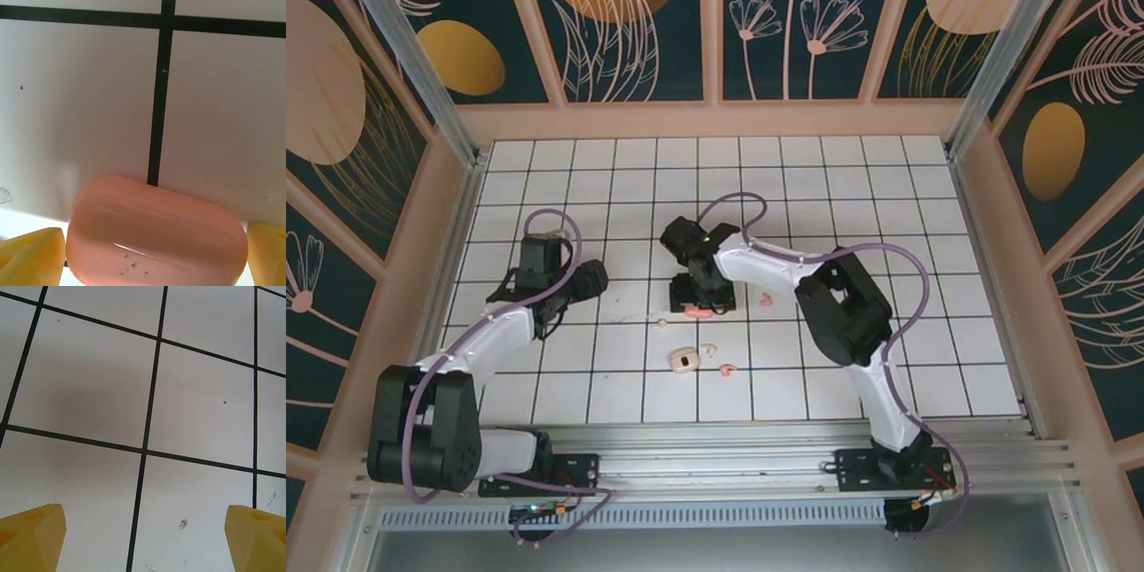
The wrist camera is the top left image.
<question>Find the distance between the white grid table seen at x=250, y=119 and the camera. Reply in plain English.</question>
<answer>Measured from the camera, the white grid table seen at x=250, y=119 is 76 millimetres away.</answer>
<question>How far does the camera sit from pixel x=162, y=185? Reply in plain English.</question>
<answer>Pixel x=162, y=185 appears at a camera distance of 89 millimetres.</answer>
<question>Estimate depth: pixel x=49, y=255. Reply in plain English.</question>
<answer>Measured from the camera, pixel x=49, y=255 is 81 millimetres away.</answer>
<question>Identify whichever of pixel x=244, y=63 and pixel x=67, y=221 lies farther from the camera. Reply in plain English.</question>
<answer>From the camera's viewpoint, the farther of pixel x=244, y=63 and pixel x=67, y=221 is pixel x=67, y=221.</answer>
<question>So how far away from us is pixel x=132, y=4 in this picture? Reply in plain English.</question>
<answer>By my estimate, pixel x=132, y=4 is 71 millimetres from the camera.</answer>
